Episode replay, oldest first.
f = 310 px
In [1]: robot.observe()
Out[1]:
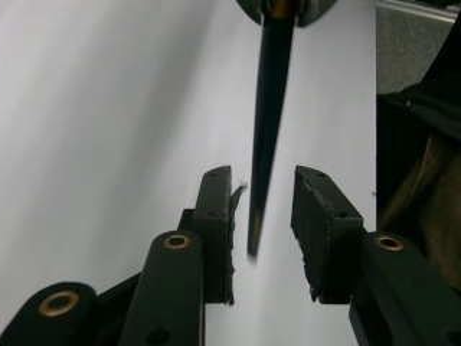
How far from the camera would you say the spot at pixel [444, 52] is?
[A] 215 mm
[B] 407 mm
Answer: [B]
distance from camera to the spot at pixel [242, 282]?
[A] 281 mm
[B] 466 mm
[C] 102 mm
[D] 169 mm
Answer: [D]
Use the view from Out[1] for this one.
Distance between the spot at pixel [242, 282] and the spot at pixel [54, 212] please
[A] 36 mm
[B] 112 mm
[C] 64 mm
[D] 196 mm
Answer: [B]
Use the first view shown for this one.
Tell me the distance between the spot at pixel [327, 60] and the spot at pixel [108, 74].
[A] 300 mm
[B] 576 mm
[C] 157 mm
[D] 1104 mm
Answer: [C]
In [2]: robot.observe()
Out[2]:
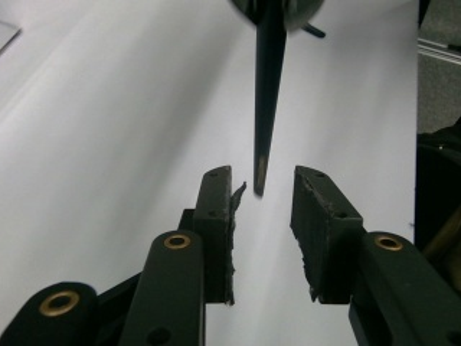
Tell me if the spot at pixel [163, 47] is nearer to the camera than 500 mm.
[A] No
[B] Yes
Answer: [B]
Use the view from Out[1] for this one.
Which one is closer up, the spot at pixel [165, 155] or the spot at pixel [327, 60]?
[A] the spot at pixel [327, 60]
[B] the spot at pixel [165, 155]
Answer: [B]
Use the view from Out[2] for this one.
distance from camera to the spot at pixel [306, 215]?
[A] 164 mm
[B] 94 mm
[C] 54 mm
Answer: [B]
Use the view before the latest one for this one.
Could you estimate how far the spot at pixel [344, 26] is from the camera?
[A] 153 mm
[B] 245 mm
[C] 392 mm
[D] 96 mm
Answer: [B]
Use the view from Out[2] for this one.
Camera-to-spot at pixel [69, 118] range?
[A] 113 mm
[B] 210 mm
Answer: [B]
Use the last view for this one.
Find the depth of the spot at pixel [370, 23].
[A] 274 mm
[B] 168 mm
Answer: [A]
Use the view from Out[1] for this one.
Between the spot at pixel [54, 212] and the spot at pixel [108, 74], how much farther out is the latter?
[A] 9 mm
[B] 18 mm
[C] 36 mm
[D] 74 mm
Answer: [C]
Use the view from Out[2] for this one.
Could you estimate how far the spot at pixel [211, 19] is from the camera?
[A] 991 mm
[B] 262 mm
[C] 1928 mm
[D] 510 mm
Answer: [B]
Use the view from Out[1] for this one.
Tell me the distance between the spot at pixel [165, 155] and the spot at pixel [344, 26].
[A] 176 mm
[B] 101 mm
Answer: [A]
